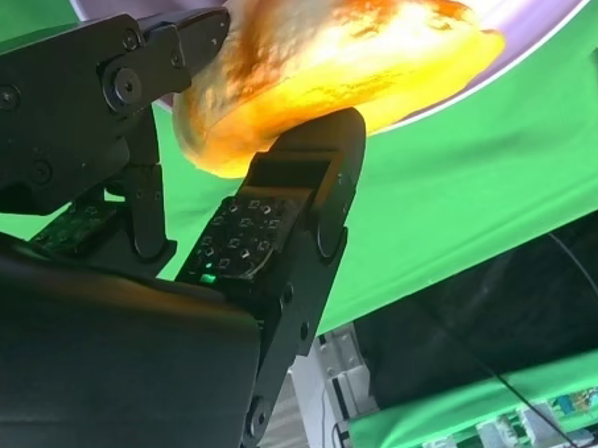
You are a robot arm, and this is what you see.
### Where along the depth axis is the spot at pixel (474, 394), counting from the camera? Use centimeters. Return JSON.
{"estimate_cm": 72.7}

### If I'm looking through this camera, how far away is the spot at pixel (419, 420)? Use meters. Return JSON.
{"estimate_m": 0.743}

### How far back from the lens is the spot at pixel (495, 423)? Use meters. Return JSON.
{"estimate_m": 0.752}

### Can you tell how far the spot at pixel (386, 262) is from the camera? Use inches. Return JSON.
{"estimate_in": 15.7}

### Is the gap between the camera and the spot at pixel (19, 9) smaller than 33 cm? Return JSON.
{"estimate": true}

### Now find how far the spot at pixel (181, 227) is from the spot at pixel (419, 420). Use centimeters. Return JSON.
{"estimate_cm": 58.8}

